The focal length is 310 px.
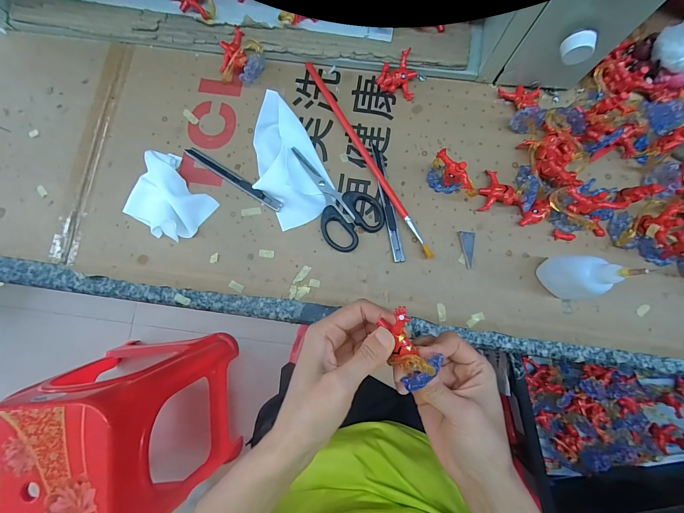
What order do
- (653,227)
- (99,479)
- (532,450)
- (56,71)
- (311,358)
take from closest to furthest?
(311,358) < (653,227) < (56,71) < (532,450) < (99,479)

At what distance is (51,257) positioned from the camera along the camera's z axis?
1.074 ft

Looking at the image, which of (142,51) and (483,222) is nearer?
(483,222)

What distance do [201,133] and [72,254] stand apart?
18.9cm

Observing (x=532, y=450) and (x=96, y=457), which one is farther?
(x=96, y=457)

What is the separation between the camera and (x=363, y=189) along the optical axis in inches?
13.30

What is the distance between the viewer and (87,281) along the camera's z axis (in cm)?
33.4

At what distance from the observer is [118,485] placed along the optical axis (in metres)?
0.562

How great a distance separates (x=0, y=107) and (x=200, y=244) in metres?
0.301

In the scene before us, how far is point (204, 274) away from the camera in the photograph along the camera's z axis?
32.4cm

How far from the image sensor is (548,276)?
0.302 meters

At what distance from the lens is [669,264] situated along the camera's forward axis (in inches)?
12.54

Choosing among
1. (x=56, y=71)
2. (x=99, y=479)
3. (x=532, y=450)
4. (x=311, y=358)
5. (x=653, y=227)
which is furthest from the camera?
(x=99, y=479)

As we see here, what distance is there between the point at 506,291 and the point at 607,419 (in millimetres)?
409

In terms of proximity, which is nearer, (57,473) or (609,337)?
(609,337)

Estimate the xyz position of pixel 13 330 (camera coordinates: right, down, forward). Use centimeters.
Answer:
(-130.4, 29.3, 121.1)

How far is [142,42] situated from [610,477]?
943 millimetres

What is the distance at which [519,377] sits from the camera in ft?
1.524

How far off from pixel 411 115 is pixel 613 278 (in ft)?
0.818

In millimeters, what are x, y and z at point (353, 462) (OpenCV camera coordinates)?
(12, 219, 325)

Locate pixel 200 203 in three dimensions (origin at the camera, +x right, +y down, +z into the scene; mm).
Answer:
(-151, -56, 326)

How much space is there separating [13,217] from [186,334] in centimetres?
88.9

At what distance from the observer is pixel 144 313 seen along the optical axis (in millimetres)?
1094
